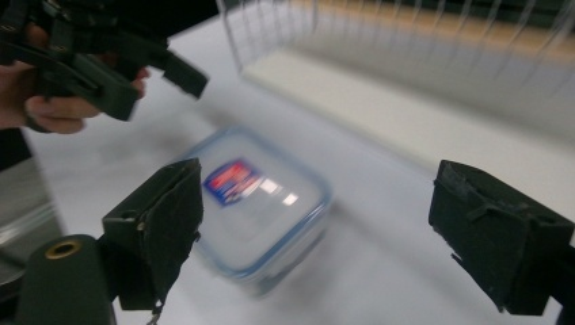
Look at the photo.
deeper object, the spot at pixel 98,136 vs the spot at pixel 453,129	The spot at pixel 98,136
the spot at pixel 491,155 camera depth	241 mm
the spot at pixel 335,275 z distance from camera	205 mm
real distance the spot at pixel 98,136 to the spot at pixel 398,175	351 mm
the spot at pixel 109,163 z-depth	324 mm
Distance (the spot at pixel 109,163, the spot at pixel 335,275)	271 mm
the spot at pixel 406,77 camera range	333 mm
